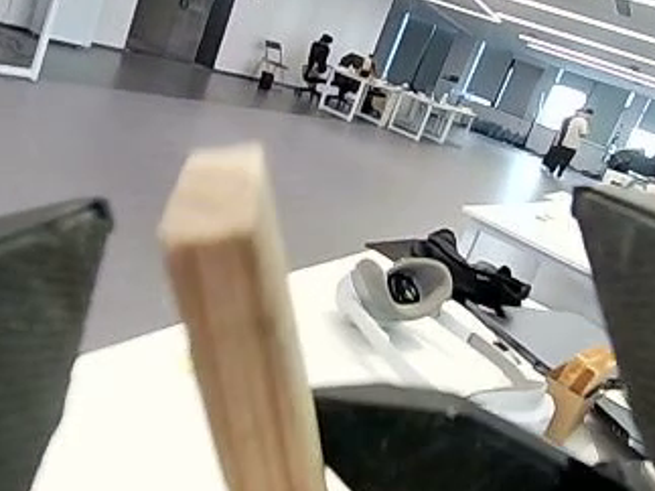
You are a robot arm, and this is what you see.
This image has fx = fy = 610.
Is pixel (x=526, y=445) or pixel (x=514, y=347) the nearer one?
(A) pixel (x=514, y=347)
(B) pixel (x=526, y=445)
(B) pixel (x=526, y=445)
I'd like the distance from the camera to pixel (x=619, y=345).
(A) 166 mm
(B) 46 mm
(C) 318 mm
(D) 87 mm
(D) 87 mm
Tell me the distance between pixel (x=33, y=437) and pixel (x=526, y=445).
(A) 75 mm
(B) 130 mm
(B) 130 mm
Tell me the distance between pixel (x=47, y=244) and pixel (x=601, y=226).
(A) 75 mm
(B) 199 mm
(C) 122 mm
(A) 75 mm
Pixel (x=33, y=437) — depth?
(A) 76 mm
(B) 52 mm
(A) 76 mm
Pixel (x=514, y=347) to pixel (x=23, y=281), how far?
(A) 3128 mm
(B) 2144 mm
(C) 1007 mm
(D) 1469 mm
(C) 1007 mm
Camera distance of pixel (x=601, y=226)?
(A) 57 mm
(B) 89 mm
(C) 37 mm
(B) 89 mm
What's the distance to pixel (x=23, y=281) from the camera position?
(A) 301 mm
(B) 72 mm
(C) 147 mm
(B) 72 mm
